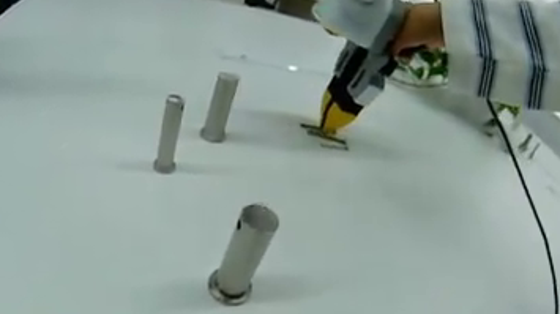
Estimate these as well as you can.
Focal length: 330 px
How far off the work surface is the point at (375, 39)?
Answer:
13.9 cm
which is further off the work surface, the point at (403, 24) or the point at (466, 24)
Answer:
The point at (466, 24)
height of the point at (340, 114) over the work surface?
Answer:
3.4 cm
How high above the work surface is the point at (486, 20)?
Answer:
21.3 cm
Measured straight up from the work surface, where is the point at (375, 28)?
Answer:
15.0 cm
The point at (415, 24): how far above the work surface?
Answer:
17.2 cm
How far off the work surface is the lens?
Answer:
17.5 cm
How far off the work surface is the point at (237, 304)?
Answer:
0.0 cm
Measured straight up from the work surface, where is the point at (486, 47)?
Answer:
18.8 cm
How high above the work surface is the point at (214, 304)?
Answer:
0.0 cm
